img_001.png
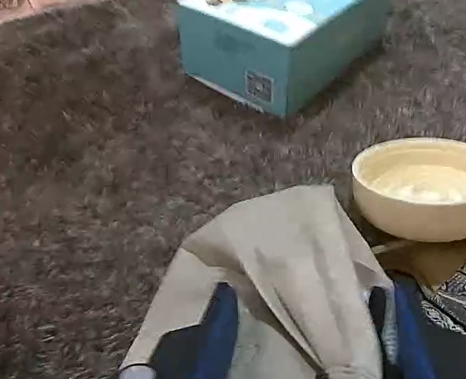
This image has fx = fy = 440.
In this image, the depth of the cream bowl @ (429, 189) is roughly 14.9 centimetres.
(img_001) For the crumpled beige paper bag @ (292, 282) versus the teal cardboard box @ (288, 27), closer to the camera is the crumpled beige paper bag.
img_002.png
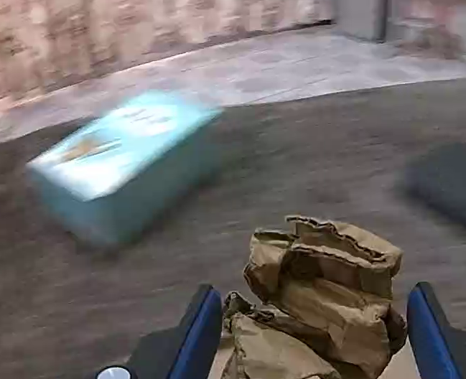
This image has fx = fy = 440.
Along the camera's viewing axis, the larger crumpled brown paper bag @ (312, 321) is 11.5 centimetres out.
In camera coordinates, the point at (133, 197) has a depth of 26.8 centimetres.
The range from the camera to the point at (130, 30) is 228.8 centimetres.
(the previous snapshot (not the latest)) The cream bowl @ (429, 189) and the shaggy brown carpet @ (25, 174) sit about 17.4 centimetres from each other.
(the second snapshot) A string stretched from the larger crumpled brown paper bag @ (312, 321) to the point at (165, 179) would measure 19.1 centimetres.
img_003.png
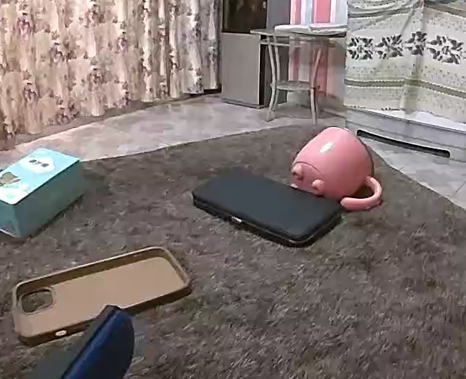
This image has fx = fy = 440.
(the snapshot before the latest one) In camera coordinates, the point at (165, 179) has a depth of 29.0 centimetres.
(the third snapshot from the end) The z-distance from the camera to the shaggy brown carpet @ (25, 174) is 19.2 centimetres.
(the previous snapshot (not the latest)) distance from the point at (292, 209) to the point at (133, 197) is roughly 10.2 centimetres
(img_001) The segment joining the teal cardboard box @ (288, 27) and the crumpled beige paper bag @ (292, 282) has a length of 12.3 centimetres.
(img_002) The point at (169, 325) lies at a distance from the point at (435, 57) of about 248.9 centimetres.
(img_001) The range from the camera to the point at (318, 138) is 20.1 centimetres.
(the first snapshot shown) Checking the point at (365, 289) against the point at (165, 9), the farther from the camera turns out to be the point at (165, 9).
